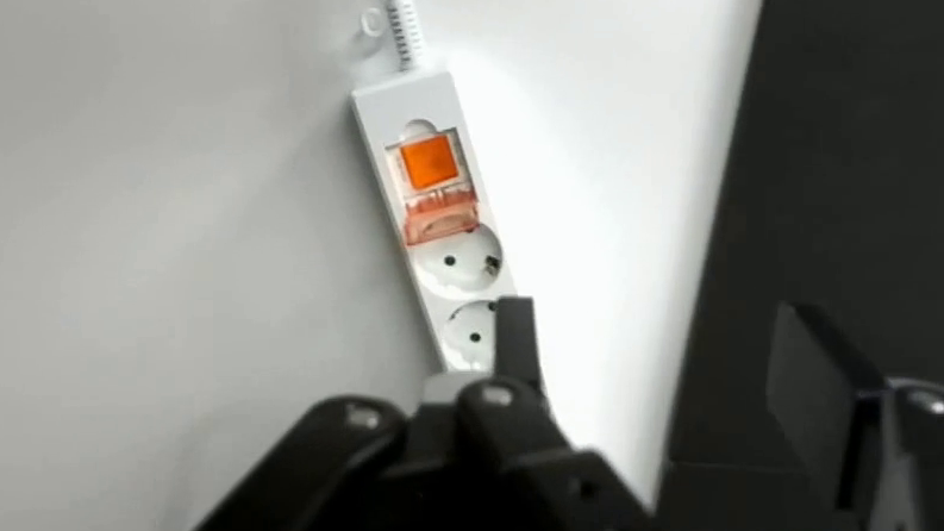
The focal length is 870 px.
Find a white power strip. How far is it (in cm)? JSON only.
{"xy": [411, 119], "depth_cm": 37.5}
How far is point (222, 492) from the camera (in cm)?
48.1
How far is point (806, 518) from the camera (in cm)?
49.5
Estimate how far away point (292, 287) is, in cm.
43.9
